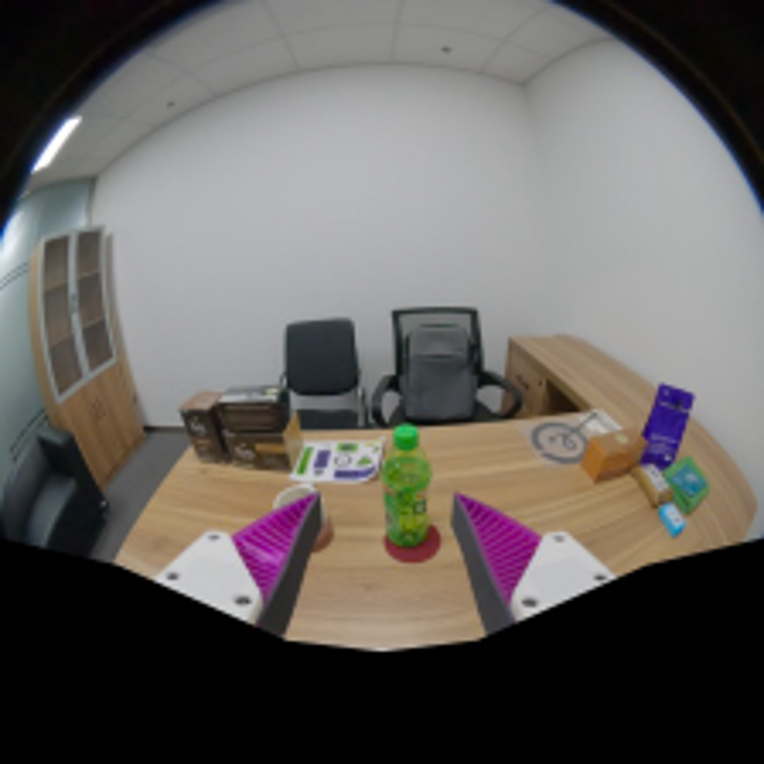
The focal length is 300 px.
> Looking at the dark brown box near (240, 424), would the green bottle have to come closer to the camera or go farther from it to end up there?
Farther.
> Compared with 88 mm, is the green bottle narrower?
Yes.
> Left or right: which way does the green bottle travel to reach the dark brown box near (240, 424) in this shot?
Left.
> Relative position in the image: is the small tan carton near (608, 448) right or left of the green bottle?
Right.
